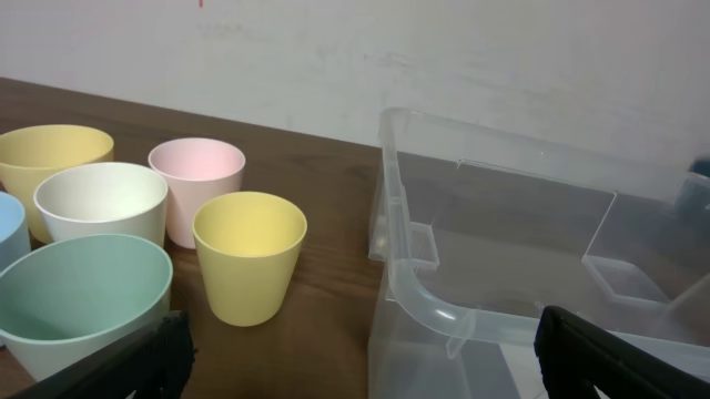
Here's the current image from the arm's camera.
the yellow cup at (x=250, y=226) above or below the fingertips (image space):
Above
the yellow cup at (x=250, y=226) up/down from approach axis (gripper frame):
Down by 7.6 centimeters
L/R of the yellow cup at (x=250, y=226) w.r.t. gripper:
Left
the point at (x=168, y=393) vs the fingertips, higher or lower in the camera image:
Lower
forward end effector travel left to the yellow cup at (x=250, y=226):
18.3 centimeters
